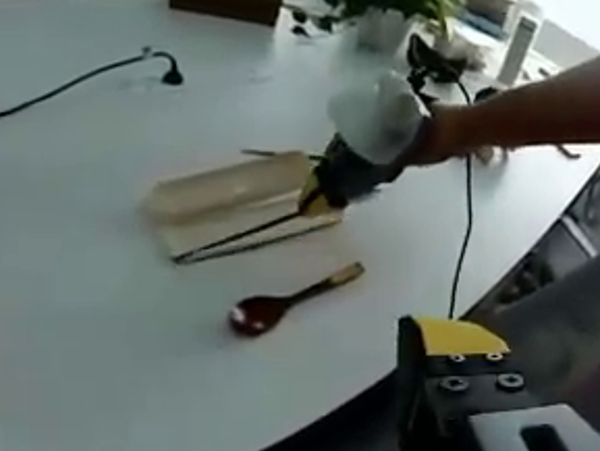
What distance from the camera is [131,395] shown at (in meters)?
0.341

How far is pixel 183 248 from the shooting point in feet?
1.553

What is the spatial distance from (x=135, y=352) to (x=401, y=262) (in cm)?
33.1

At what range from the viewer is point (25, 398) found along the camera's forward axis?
0.302 metres

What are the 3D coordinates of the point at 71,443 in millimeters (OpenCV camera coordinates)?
(-167, 189, 291)

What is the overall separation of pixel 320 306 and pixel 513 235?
36.8cm

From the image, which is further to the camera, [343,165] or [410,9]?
[410,9]

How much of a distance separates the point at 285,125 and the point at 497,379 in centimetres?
66.1

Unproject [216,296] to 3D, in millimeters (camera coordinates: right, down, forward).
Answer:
(-82, 74, 443)

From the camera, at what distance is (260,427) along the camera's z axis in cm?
35.7

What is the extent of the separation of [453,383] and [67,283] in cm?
40.4

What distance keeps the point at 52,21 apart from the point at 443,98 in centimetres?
94.1

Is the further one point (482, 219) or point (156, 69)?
point (156, 69)

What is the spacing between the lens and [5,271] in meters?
0.376

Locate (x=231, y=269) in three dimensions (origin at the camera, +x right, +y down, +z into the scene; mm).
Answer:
(-73, 48, 474)

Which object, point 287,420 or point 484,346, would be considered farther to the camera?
point 287,420

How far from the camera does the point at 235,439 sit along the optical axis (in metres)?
0.342

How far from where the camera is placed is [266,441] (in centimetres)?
34.8

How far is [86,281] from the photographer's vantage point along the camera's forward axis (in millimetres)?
404

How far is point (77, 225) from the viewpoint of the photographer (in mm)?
449

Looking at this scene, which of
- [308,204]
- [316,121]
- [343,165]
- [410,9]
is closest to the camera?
[343,165]

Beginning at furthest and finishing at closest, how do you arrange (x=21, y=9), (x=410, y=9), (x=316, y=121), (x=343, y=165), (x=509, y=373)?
(x=410, y=9) → (x=21, y=9) → (x=316, y=121) → (x=343, y=165) → (x=509, y=373)

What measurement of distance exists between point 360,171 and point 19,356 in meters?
0.367
